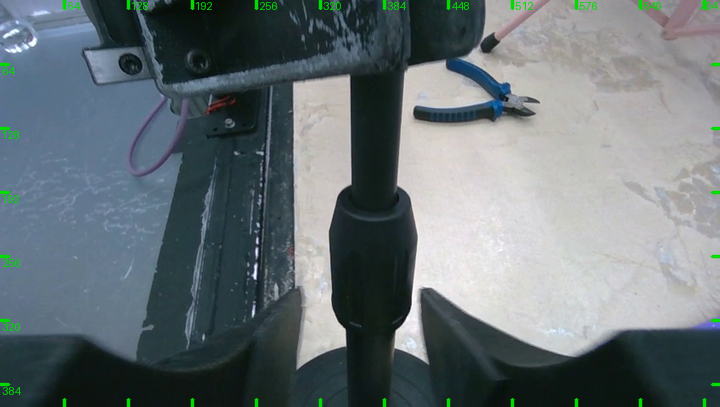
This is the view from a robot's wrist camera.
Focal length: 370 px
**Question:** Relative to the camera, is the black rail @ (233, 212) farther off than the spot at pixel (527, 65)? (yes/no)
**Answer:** No.

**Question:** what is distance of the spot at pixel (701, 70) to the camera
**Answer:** 47.8 cm.

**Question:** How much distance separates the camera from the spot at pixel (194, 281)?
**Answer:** 37.9 cm.

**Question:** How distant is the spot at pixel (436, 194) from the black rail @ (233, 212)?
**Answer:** 23.4 cm.

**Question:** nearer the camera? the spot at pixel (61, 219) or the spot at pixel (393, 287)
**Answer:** The spot at pixel (393, 287).

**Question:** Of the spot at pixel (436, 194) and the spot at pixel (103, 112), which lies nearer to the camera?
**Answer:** The spot at pixel (436, 194).

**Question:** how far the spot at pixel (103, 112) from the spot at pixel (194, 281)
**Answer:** 36.6 cm.

